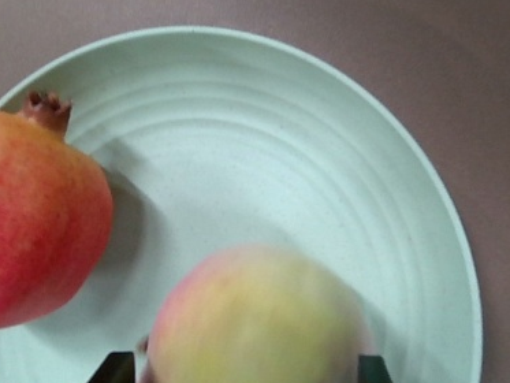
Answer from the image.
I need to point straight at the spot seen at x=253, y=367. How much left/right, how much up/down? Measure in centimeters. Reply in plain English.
The sideways and vertical offset from the gripper's axis to the spot seen at x=253, y=367 is 0.3 cm to the right and 1.5 cm up.

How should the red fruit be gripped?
Grip it gently around its rounded sides, avoiding the pointed crown.

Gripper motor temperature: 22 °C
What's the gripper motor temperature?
22 °C

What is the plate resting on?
The plate is on a plain, brownish-mauve surface.

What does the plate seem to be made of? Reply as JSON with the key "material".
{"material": "plastic or ceramic"}

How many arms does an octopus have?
Eight arms

